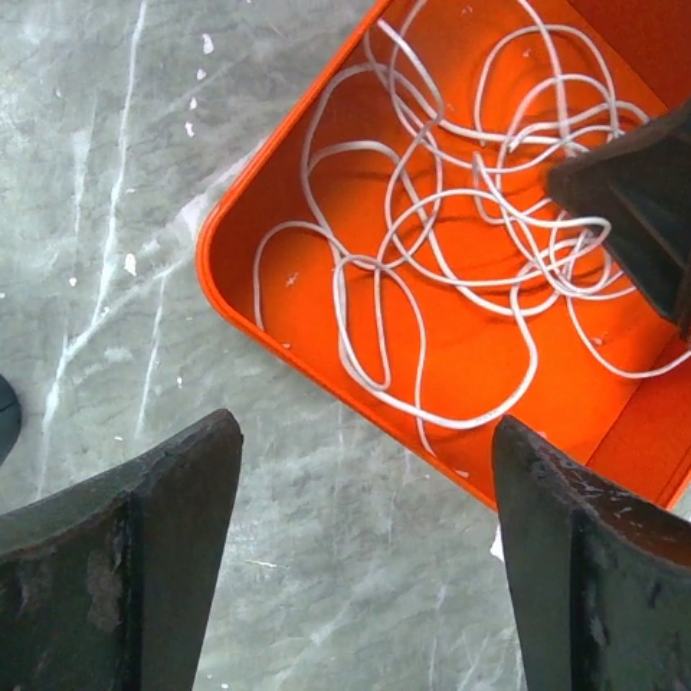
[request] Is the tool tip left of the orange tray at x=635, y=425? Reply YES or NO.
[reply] YES
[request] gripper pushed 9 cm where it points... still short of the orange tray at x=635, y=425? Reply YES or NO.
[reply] NO
